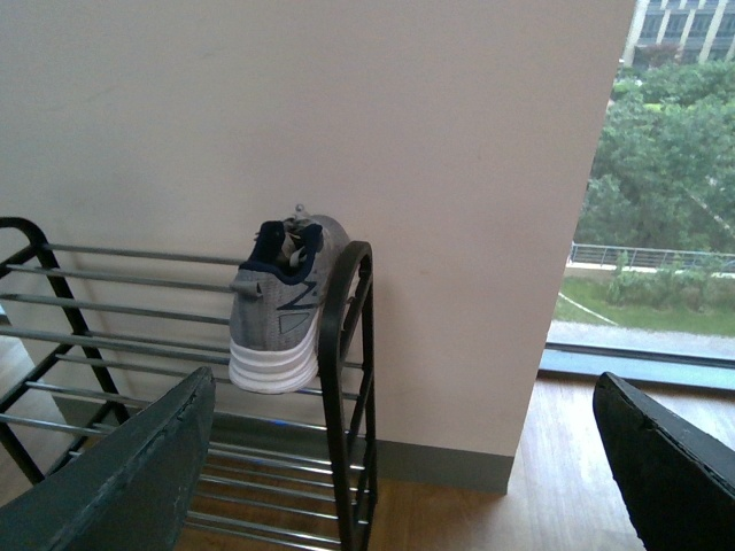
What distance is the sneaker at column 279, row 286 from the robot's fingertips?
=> It measures 27.7 cm.
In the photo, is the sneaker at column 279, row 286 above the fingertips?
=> Yes.
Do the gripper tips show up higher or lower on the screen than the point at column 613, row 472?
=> The gripper tips are higher in the picture.
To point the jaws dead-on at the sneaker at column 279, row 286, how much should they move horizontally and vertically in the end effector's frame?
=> It's 7.9 cm to the left and 11.7 cm down in the gripper's frame.
